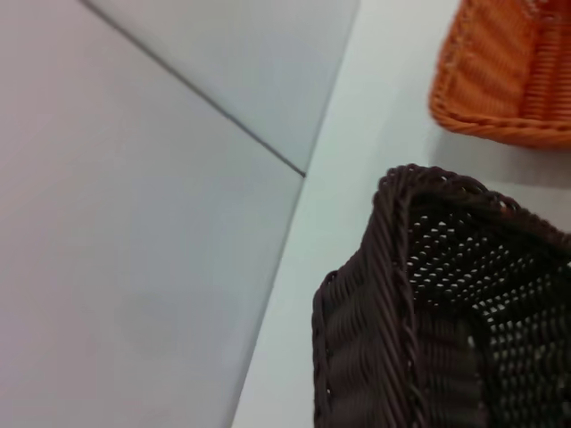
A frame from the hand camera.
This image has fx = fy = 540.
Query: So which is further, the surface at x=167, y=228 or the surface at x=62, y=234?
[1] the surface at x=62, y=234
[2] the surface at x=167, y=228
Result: 2
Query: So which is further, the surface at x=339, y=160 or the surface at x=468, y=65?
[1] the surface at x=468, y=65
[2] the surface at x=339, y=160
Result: 2
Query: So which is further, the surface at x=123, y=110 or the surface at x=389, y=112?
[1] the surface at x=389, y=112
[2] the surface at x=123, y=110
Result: 1
